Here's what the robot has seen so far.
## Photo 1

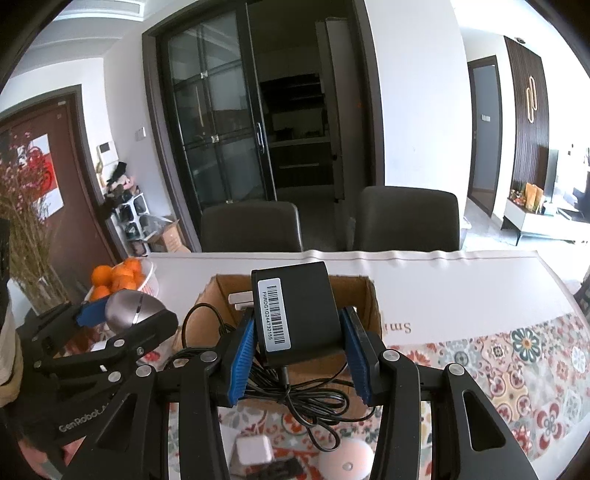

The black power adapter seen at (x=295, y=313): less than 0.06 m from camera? no
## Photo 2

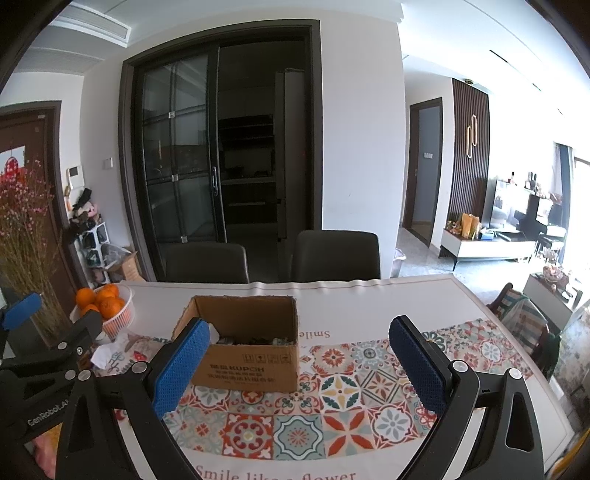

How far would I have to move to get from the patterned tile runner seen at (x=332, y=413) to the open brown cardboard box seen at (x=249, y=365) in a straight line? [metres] roughly 0.188 m
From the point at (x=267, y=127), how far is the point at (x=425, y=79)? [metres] roughly 2.481 m
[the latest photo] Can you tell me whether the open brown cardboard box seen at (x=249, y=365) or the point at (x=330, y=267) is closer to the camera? the open brown cardboard box seen at (x=249, y=365)
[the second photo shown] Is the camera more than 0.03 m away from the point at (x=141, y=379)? yes
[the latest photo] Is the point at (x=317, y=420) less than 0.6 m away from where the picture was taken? yes
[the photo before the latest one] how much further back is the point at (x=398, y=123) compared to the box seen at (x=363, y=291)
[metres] roughly 0.727 m
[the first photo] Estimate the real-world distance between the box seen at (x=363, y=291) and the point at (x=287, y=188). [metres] roughly 3.220 m
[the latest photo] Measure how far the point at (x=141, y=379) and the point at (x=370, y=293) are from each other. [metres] roughly 0.733 m
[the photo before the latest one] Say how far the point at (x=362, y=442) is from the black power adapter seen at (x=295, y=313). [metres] roughly 0.245 m
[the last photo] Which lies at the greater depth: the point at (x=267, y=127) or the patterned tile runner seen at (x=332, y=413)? the point at (x=267, y=127)
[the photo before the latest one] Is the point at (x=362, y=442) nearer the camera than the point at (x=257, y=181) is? yes
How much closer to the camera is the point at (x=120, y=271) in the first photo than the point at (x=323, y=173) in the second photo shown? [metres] 0.959 m
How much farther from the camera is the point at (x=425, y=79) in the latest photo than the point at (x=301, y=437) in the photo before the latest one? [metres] 1.854 m
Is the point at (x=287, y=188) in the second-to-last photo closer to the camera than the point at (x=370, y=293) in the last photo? no
